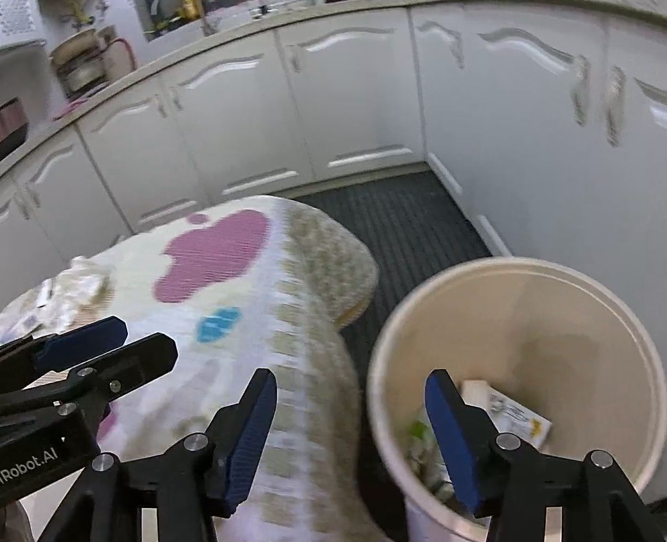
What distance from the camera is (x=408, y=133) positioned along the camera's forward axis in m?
1.245

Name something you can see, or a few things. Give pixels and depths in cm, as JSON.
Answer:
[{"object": "bin", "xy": [516, 268], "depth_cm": 30.3}, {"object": "carton", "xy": [510, 410], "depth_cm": 38.4}]

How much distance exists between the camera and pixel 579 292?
0.269 metres

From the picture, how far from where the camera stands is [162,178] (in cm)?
126.6

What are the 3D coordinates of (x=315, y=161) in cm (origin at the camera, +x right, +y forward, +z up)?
(-7.5, 130.8, 44.7)

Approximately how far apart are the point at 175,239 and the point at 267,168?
1.046m

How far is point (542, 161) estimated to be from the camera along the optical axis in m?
0.502

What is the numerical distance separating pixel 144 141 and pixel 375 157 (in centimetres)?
95.9

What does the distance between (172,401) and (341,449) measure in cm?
11.6

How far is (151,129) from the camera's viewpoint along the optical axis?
111.0 centimetres

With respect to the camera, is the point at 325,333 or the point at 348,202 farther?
the point at 348,202

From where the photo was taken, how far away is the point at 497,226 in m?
0.786

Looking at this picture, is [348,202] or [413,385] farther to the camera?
[348,202]

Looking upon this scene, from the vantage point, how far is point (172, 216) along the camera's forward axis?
54.94 inches

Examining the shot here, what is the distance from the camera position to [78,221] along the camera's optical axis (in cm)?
103.5

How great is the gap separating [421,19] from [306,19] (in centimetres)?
38.7

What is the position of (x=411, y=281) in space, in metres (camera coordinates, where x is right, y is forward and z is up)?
(0.219, 0.923, -0.029)

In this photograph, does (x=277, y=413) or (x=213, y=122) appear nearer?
(x=277, y=413)
